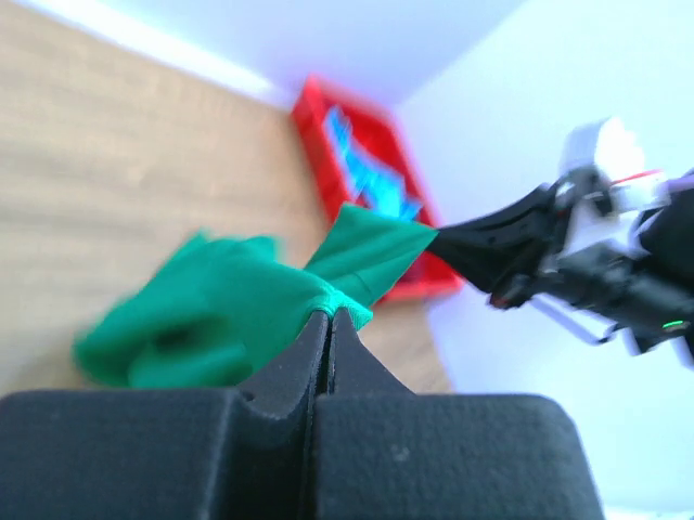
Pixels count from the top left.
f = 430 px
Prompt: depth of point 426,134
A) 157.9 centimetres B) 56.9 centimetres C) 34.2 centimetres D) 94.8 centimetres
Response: D

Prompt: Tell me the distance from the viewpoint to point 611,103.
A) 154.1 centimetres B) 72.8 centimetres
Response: B

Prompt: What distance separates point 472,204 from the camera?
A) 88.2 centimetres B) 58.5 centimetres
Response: A

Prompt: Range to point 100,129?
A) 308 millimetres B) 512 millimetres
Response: B

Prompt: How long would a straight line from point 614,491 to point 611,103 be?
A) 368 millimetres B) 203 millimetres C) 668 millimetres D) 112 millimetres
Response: C

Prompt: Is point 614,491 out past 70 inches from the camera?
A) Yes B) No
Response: B

